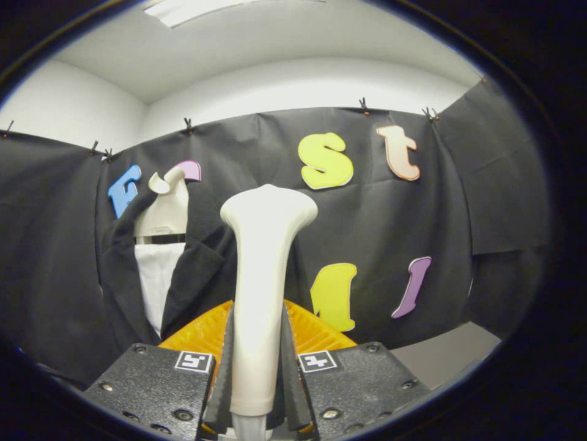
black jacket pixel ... x=194, y=270
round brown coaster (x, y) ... Not in frame.
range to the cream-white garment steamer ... 12.5 cm.
